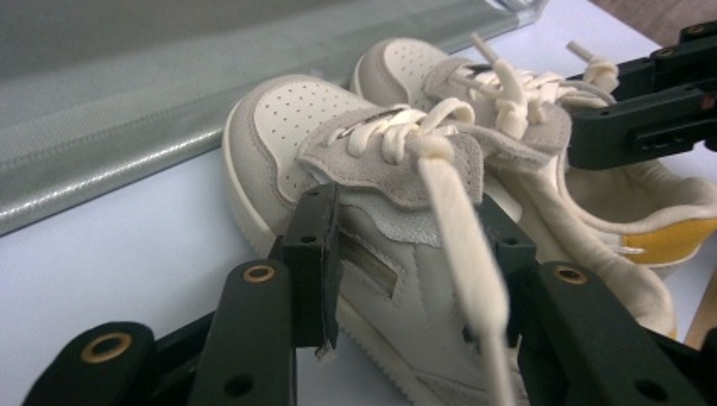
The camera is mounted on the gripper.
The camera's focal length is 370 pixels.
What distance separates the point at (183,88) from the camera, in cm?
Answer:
It's 17.8 centimeters away.
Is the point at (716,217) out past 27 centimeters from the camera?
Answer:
no
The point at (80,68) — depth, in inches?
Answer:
Approximately 6.8 inches.
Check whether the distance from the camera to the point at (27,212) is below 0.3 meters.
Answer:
yes
